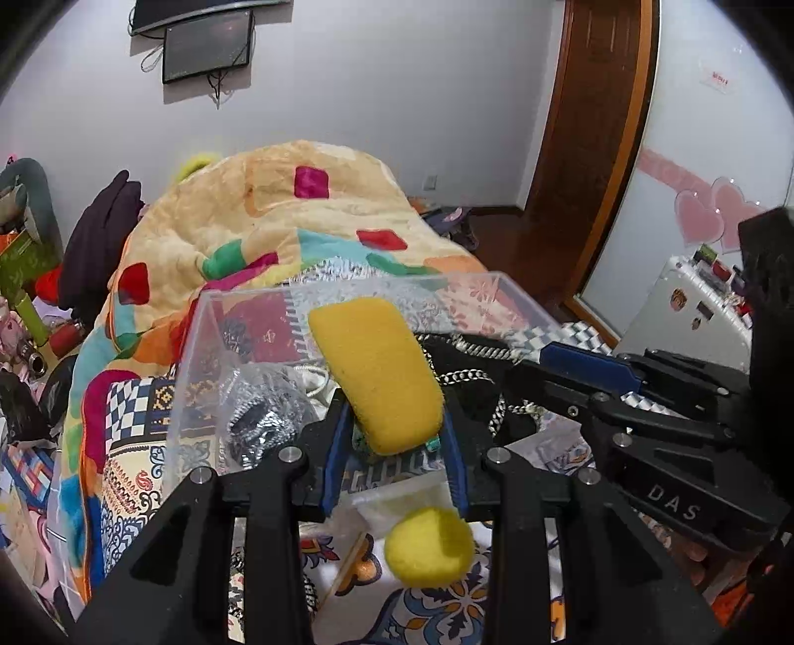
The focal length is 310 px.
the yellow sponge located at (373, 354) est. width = 0.034 m.
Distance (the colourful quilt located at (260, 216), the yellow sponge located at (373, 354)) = 0.577 m.
